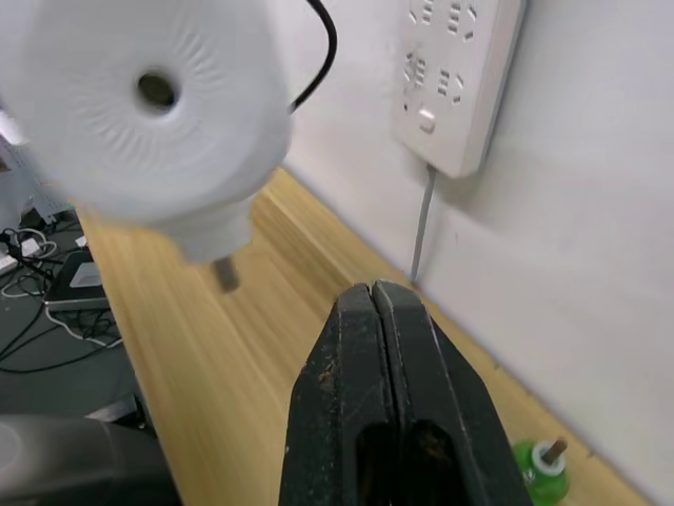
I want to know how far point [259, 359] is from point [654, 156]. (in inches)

13.5 inches.

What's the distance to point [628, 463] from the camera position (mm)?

317 millimetres.

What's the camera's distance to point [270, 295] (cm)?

45.6 centimetres.

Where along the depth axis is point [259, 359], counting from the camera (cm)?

39.7 centimetres.

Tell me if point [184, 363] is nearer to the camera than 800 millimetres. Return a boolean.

True

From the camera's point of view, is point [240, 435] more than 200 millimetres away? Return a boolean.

True

